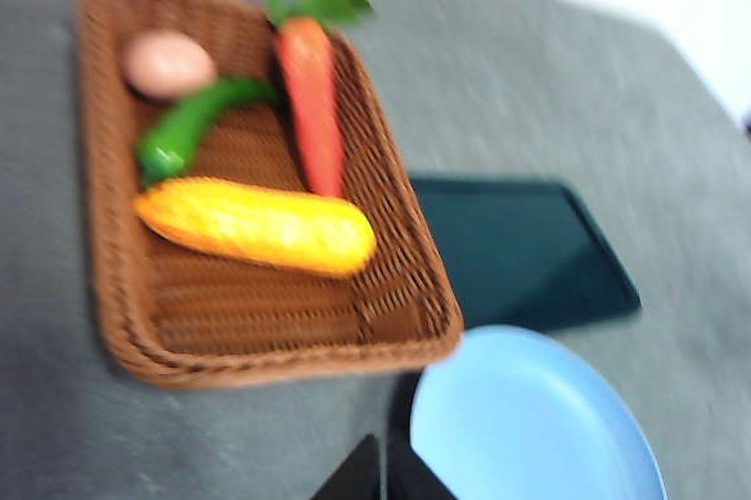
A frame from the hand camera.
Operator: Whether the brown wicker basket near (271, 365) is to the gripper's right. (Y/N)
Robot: N
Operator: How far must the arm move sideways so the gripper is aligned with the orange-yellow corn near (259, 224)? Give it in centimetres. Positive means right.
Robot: -7.2
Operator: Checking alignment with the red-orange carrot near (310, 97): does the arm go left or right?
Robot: left
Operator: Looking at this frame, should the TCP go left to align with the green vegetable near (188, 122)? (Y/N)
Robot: Y
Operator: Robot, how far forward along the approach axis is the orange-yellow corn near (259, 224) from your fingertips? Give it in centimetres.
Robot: 22.5
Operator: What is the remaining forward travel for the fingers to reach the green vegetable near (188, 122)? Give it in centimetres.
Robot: 28.1
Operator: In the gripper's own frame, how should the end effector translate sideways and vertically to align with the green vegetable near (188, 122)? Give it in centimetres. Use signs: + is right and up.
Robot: (-12.4, 5.2)
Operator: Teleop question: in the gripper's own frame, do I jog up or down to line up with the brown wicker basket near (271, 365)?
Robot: down
